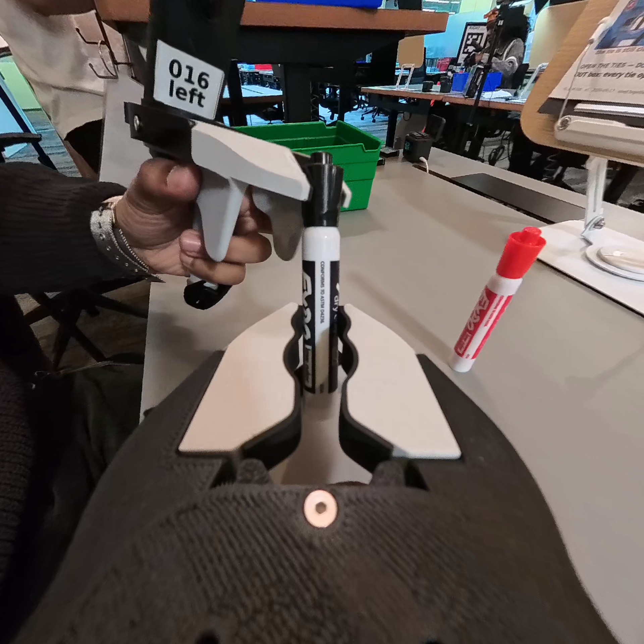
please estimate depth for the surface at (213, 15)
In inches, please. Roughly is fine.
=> 6 inches
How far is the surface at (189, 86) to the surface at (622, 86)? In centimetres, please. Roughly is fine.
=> 37 centimetres
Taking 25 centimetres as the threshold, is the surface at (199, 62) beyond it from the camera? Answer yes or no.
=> no
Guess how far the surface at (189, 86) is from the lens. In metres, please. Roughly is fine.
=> 0.18 metres
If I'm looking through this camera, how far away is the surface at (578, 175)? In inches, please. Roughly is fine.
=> 107 inches
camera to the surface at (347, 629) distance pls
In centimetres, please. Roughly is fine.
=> 4 centimetres
